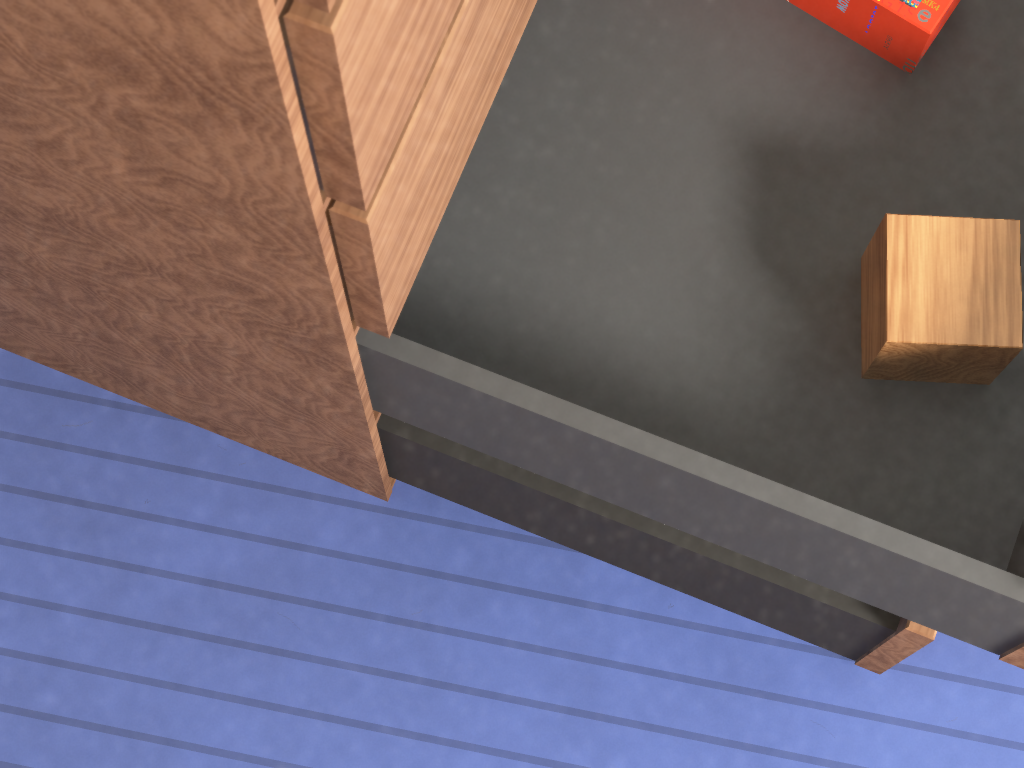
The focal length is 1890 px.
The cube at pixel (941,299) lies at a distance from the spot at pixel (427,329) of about twenty centimetres.
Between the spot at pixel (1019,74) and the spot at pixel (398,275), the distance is thirty-two centimetres.
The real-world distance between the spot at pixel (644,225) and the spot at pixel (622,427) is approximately fourteen centimetres.
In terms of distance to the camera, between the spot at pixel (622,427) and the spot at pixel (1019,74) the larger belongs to the spot at pixel (1019,74).
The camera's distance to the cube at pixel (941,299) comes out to seventy-one centimetres.
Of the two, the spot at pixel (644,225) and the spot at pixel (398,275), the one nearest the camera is the spot at pixel (398,275).
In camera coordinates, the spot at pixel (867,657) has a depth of eighty-one centimetres.
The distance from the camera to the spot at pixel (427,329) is seventy-five centimetres.
